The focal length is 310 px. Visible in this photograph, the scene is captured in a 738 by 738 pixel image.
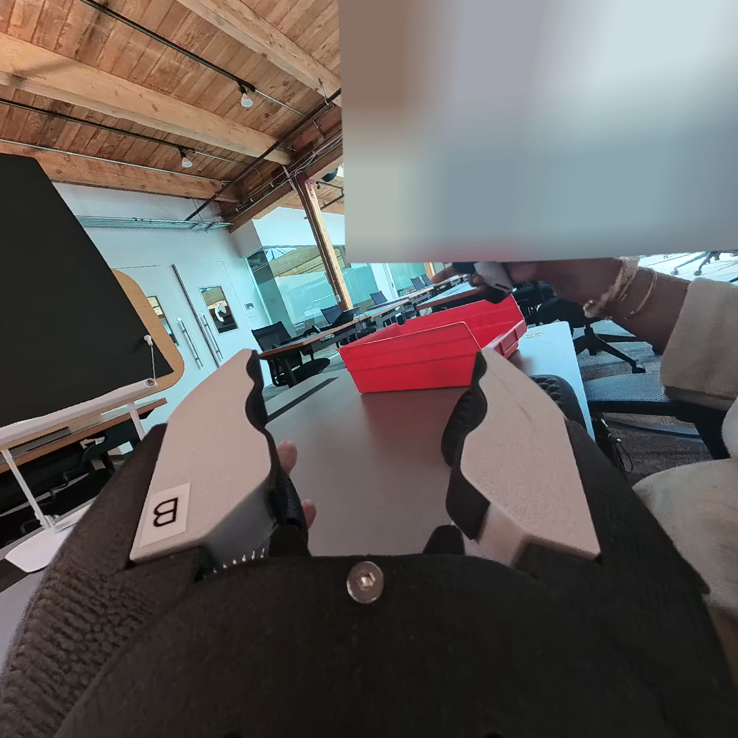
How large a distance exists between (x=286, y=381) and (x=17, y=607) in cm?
264.8

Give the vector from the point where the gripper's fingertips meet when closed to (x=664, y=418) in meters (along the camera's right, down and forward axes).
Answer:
(1.286, 0.223, 1.202)

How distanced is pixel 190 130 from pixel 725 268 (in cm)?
574.2

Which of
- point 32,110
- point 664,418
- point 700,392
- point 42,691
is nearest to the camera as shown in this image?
point 42,691

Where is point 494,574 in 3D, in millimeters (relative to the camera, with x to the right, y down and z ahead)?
(20, 33, 50)

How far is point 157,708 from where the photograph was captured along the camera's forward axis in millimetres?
38

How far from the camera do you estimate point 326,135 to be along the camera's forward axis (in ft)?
14.338

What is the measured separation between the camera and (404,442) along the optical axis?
37.0 cm

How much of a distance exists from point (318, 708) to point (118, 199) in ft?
19.416

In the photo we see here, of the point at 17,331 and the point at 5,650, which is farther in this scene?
the point at 17,331

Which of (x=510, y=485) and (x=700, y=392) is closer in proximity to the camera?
(x=510, y=485)

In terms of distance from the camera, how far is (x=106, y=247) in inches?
162.41

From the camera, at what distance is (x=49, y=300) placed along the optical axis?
462mm

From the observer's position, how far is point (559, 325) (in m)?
0.647

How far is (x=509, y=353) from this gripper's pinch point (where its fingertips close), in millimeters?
454

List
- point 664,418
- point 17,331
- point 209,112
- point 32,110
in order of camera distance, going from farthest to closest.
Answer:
point 209,112, point 32,110, point 664,418, point 17,331

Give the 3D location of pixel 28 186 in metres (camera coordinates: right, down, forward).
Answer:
(-0.560, -0.300, 0.510)

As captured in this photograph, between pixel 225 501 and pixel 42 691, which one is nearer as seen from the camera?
pixel 42 691

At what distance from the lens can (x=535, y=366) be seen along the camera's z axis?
46.7cm

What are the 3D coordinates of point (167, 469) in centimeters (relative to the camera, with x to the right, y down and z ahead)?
(-4.7, 2.4, 7.2)

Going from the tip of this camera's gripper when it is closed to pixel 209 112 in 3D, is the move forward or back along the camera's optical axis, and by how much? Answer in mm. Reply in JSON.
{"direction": "forward", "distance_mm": 3391}

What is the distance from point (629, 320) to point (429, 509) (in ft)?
1.027

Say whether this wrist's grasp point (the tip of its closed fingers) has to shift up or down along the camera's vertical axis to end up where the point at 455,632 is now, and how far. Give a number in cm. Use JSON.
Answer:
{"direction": "down", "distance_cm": 4.7}

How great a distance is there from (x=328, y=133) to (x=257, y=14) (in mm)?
1779

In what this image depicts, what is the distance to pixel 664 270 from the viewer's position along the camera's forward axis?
150.91 inches

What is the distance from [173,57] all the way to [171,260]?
2.665 m

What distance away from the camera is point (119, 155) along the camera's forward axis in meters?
3.712
